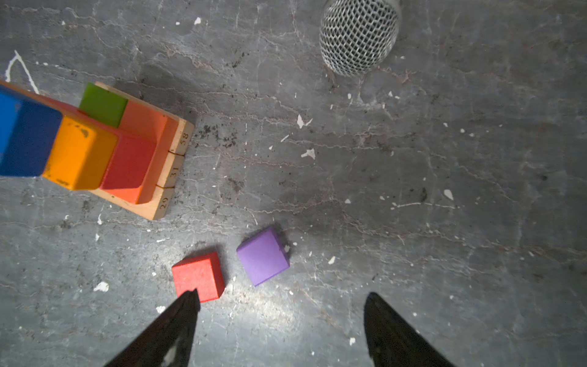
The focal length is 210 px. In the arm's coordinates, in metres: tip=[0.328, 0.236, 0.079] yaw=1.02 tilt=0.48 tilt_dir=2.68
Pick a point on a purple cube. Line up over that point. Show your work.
Purple cube: at (263, 255)
Where the gripper would land: (282, 259)
Error right in the image ≈ -0.013 m
Error up in the image ≈ 0.002 m
Image right, in the arm's axes = (cos(yaw), sin(yaw)) = (cos(1.02), sin(1.02)) = (0.523, 0.852)
Image up, in the arm's axes = (-sin(yaw), cos(yaw)) = (-0.852, 0.523)
Move = error right * image right + error up * image up = -0.013 * (0.523, 0.852) + 0.002 * (-0.852, 0.523) = (-0.009, -0.010) m
Goal = tip + move = (0.328, 0.236) + (-0.009, -0.010) = (0.319, 0.226) m
Length of the move = sqrt((-0.009)^2 + (-0.010)^2) = 0.013 m
Lined up already (within 0.02 m)? 0.013 < 0.02, so yes
